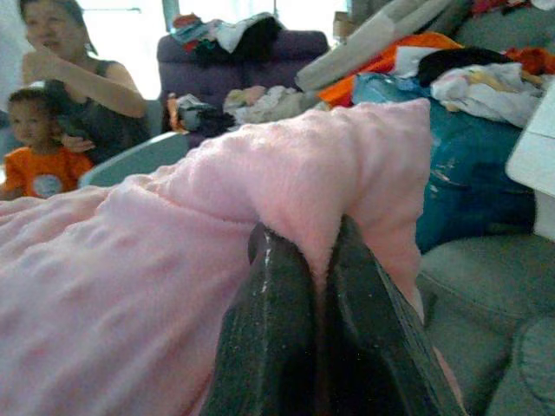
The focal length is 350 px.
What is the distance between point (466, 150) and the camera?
68.9cm

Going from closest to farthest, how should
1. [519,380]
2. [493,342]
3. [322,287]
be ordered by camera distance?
[322,287], [519,380], [493,342]

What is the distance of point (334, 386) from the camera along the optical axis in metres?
0.07

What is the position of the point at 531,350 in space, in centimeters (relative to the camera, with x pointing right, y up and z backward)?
(34.5, -19.4, -47.6)

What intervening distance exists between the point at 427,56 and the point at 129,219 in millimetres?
1019

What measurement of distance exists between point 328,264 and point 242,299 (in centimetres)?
1.9

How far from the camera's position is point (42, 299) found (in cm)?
9.6

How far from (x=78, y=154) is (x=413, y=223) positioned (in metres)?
1.30

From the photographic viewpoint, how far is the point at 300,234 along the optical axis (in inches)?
2.91

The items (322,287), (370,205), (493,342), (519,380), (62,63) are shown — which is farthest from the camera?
(62,63)

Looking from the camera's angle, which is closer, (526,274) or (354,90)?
(526,274)

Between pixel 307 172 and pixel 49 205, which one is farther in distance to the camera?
pixel 49 205

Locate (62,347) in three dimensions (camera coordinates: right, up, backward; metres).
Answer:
(-0.052, -0.034, -0.086)

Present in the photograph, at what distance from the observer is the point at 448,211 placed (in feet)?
2.40

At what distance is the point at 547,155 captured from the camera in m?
0.58

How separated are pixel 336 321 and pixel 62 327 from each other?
71 millimetres

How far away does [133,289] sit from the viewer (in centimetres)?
9.5

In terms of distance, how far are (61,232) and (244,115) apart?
1957 mm

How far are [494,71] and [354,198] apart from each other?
2.969 feet

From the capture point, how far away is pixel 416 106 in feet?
0.53

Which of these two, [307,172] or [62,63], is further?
[62,63]

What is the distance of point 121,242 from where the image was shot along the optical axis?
0.360ft

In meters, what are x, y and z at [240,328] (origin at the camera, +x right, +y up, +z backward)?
(-0.006, -0.021, -0.060)
